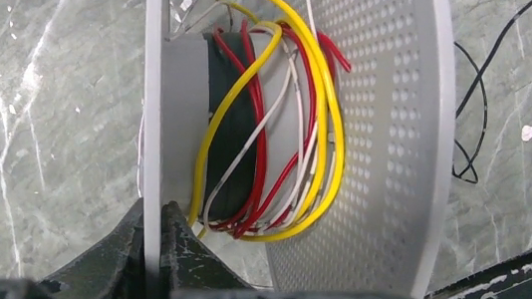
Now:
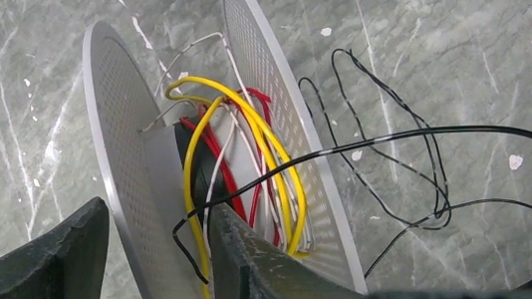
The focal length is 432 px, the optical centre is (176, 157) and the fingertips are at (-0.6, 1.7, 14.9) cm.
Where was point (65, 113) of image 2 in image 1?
[49, 33]
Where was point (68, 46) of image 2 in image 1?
out of view
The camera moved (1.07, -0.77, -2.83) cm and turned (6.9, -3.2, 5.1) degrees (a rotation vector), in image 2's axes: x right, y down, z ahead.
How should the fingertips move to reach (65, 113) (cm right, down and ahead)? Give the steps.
In image 1: (49, 33)
Lens distortion: small
Without the rotation = (49, 33) rotated by (-6.9, 3.2, -5.1) degrees = (70, 99)
Disparity in y = 99 - 113 = -14 px
Pixels from centre = 99 - 157 = -58 px
Depth = (focal length * move down - pixels from centre * move ahead) / disparity = (432 * (-0.77) - (-58) * (-2.83)) / (-14) = (-332.64 - 164.14) / (-14) = -496.78 / (-14) = 35.5 cm
Right of the camera = (x - centre x) * depth / focal length = (65 - 176) * 35.5 / 432 = -9.1 cm
Down from the camera = (y - centre y) * depth / focal length = (113 - 157) * 35.5 / 432 = -3.6 cm
Offset = (right, down, depth) - fingertips = (-9.1, -3.6, 35.5) - (-0.6, 1.7, 14.9) = (-8.5, -5.3, 20.6) cm
Is that point where the fingertips would close? no
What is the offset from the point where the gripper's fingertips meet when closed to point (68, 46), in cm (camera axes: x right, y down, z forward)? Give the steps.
In image 1: out of view, so can't triangulate
Depth: about 35.0 cm
Right of the camera = (x - centre x) * depth / focal length = (68 - 176) * 35.0 / 432 = -8.8 cm
Down from the camera = (y - centre y) * depth / focal length = (46 - 157) * 35.0 / 432 = -9.0 cm
Offset = (right, down, depth) - fingertips = (-8.8, -9.0, 35.0) - (-0.6, 1.7, 14.9) = (-8.2, -10.7, 20.1) cm
Is that point where the fingertips would close? no
